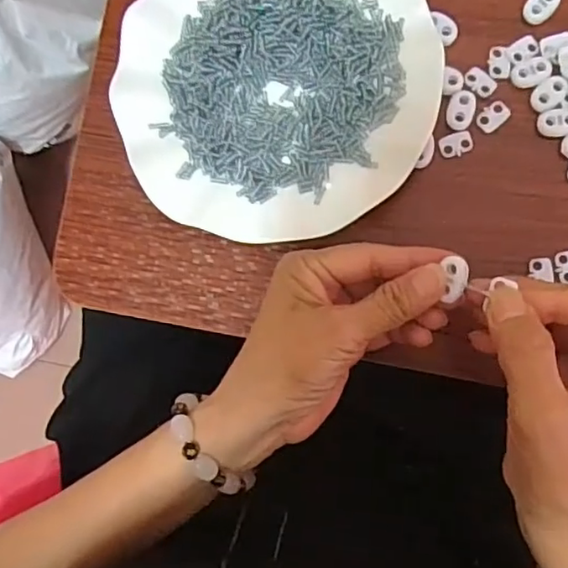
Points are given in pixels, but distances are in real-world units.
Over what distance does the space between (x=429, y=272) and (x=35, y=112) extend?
2.106 ft

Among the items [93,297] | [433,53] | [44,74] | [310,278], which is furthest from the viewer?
[44,74]

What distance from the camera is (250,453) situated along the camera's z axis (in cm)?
28.8

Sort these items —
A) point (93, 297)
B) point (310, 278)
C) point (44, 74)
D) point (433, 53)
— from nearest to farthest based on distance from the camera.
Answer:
point (310, 278) < point (433, 53) < point (93, 297) < point (44, 74)

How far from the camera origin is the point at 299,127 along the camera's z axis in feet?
1.176

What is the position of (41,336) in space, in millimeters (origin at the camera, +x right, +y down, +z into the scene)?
(-352, 78, 874)

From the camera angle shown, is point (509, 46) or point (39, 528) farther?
point (509, 46)

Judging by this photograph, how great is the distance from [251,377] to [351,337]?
51mm

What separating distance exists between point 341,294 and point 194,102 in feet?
0.491

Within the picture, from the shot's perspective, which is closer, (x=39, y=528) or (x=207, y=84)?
(x=39, y=528)

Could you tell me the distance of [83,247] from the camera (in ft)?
1.248

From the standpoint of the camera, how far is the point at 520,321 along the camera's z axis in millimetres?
257

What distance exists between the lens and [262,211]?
34.5 centimetres

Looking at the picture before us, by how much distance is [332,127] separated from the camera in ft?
1.151

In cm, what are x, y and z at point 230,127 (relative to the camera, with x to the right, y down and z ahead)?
(-3.2, -9.4, 36.2)

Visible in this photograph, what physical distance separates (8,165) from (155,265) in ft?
1.696

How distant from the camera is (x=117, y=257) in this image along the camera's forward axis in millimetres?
377

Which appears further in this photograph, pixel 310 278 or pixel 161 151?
pixel 161 151

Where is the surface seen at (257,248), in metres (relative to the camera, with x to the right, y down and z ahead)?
(-0.015, -0.021, 0.361)

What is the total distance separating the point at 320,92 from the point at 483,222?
122mm

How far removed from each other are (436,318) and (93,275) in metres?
0.213

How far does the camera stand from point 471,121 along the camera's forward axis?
0.348m

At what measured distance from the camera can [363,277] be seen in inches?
11.77
